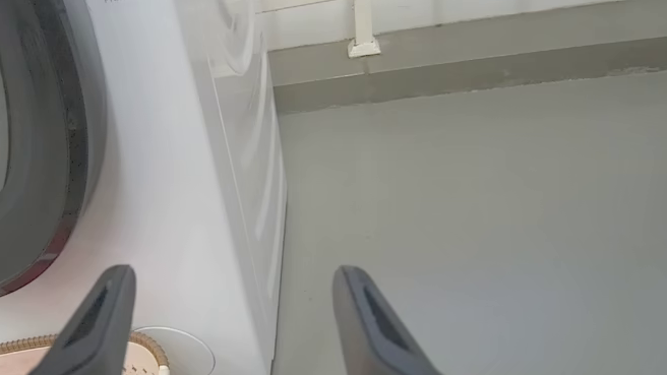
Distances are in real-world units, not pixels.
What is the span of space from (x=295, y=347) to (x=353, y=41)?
723mm

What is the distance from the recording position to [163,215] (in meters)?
0.393

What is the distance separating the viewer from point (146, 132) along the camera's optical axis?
0.348 meters

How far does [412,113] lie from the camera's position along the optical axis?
109.9cm

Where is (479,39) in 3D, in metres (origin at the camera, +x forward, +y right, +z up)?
(1.193, 0.309, 0.324)

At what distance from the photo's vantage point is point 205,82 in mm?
356

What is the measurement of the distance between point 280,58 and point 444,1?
0.394 m

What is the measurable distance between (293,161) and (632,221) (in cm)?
52.9

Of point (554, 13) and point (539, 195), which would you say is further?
point (554, 13)

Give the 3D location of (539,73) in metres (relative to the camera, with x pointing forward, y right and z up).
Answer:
(1.149, 0.414, 0.234)

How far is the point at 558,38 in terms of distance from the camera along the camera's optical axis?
1147 millimetres

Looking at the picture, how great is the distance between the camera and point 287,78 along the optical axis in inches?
42.14

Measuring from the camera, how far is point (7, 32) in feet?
0.892

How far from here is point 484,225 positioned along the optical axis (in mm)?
773

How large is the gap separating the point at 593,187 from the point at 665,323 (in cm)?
26.8

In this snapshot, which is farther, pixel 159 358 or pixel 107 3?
pixel 159 358

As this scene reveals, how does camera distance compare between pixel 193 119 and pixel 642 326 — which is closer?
pixel 193 119

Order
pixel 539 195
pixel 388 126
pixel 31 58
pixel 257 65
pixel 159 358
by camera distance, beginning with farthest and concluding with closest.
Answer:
pixel 388 126
pixel 539 195
pixel 257 65
pixel 159 358
pixel 31 58

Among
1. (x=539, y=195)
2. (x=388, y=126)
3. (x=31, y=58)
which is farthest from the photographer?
(x=388, y=126)

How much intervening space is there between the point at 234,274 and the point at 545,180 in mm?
592

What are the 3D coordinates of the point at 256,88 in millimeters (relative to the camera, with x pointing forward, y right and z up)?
(559, -87, 111)

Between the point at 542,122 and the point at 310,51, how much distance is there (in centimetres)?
49.1

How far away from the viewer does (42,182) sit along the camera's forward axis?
32.6 centimetres
